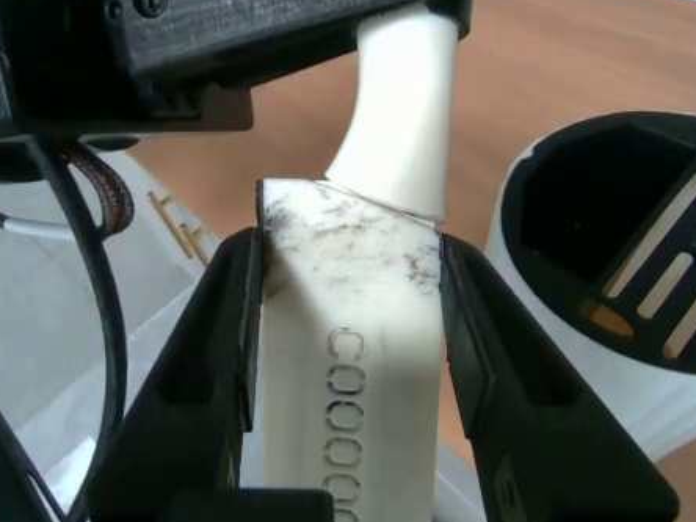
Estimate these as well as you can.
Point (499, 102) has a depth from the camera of 57.1 centimeters.
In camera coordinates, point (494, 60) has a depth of 61.5 centimeters.
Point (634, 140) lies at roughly 26.5 centimeters from the camera.
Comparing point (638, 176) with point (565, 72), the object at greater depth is point (565, 72).
